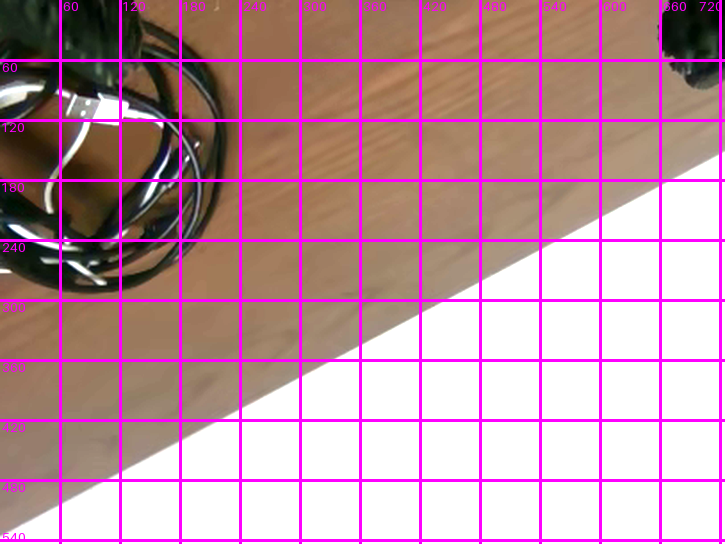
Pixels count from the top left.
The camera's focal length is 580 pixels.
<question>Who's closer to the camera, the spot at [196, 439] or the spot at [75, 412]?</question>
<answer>The spot at [75, 412].</answer>
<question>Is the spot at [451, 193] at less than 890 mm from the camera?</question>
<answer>Yes.</answer>
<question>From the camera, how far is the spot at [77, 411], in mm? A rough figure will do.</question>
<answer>Around 548 mm.</answer>
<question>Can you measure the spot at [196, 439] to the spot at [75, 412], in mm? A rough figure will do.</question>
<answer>Around 186 mm.</answer>
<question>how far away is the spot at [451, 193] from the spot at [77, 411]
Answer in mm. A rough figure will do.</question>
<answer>Around 392 mm.</answer>
